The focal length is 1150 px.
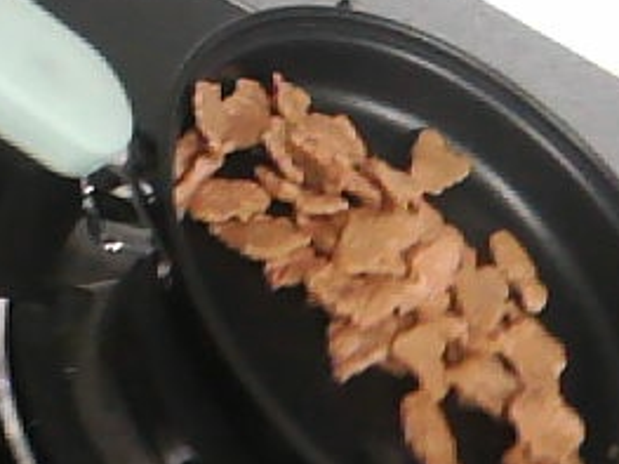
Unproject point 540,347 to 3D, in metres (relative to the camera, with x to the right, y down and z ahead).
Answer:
(0.061, 0.031, 0.316)

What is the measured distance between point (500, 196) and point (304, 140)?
0.085 metres

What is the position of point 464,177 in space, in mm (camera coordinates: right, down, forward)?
(46, -16, 358)

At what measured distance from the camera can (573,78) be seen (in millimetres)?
577

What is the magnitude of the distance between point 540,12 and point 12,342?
363 mm

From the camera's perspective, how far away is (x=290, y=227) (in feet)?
0.962

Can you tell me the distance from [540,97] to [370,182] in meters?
0.261

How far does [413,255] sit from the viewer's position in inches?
11.67

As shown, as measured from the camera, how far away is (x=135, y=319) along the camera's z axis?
30.8cm

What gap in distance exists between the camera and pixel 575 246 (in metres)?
0.360

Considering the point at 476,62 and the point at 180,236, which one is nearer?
the point at 180,236

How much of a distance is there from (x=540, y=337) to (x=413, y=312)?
4.6 centimetres

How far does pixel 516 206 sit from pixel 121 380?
13.4 centimetres

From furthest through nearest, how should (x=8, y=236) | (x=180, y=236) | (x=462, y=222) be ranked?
(x=462, y=222) → (x=8, y=236) → (x=180, y=236)

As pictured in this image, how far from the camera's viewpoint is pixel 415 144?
1.155ft

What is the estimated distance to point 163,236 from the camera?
24.7 centimetres

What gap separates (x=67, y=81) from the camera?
0.224m

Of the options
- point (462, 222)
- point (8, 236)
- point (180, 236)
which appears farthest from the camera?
point (462, 222)

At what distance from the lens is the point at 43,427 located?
11.18 inches

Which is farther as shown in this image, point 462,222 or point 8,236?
point 462,222

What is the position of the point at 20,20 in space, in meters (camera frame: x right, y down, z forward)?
(-0.055, -0.041, 0.220)

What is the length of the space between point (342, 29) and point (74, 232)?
0.320ft
